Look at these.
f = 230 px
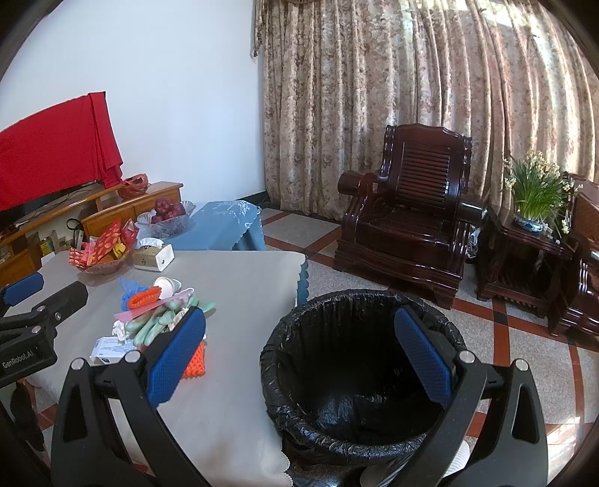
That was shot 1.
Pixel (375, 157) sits 1.8 meters from the camera.
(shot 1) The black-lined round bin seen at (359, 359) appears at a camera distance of 0.5 meters.
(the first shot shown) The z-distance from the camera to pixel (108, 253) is 0.5 meters.
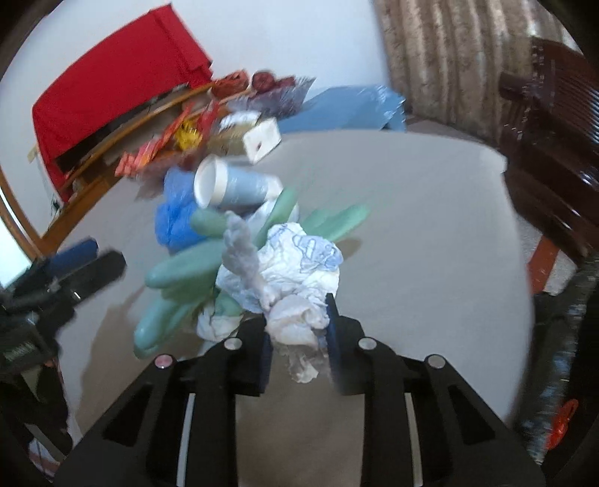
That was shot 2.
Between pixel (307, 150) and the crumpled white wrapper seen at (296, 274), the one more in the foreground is the crumpled white wrapper seen at (296, 274).
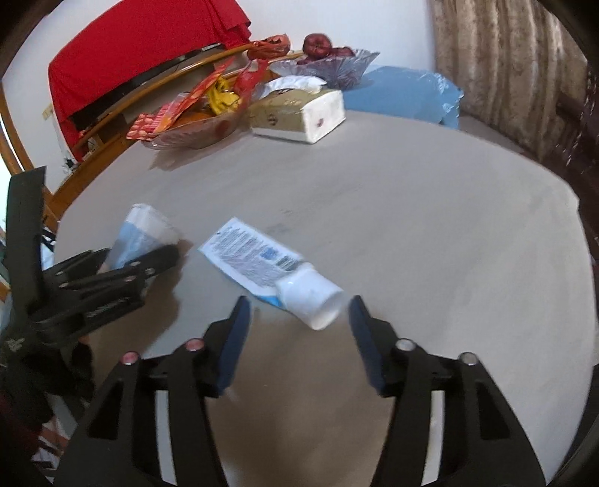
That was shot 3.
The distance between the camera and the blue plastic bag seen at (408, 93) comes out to 0.4 meters.
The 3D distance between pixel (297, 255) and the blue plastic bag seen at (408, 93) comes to 0.5 meters.
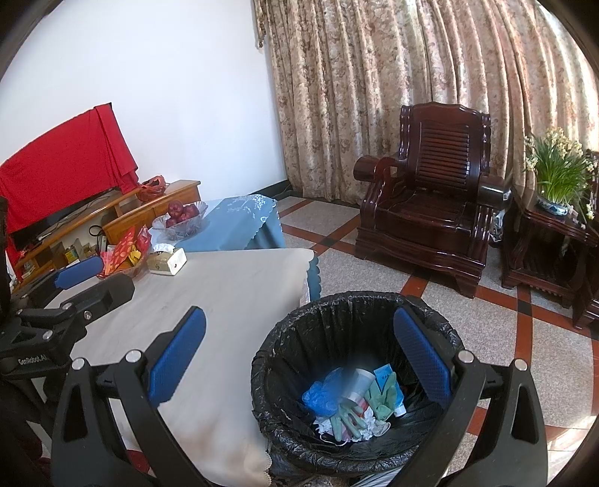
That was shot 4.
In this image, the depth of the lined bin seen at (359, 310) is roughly 0.4 meters.
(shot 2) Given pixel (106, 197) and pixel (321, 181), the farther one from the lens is pixel (106, 197).
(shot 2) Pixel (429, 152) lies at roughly 0.3 meters from the camera.
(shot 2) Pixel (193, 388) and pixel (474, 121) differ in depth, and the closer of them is pixel (193, 388).
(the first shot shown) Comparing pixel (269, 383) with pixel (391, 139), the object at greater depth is pixel (391, 139).
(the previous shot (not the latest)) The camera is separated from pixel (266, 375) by 0.1 meters.
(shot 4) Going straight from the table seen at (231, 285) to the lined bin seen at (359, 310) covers 0.3 meters.
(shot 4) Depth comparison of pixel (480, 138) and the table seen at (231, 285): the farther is pixel (480, 138).
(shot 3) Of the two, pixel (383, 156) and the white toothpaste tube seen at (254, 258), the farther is pixel (383, 156).
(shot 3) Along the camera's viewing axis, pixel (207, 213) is 0.2 meters out.
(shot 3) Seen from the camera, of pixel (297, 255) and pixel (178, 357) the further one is pixel (297, 255).
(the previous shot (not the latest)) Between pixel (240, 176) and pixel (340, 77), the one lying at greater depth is pixel (340, 77).
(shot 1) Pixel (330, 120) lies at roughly 1.9 meters from the camera.
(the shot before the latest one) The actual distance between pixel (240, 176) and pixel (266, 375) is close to 0.2 meters.
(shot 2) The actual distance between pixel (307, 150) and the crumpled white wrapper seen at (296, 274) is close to 0.3 meters.
